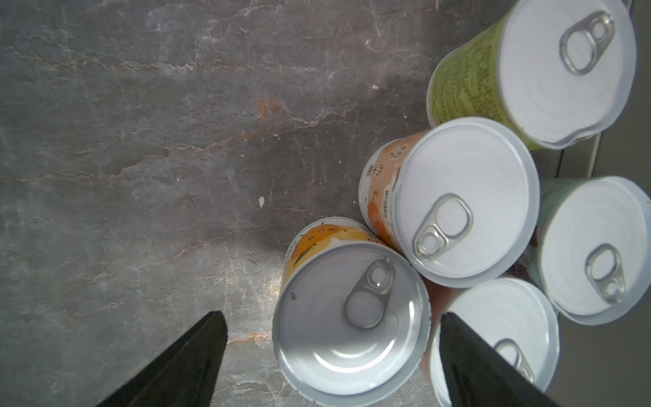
**Question:** How far forward until the jaws are level with the yellow-orange can at (352, 317), in cm?
**Answer:** 0.8 cm

**Question:** side-to-side offset of the yellow-orange can at (352, 317) from fingertips
(in cm)
**Answer:** right by 1.1 cm

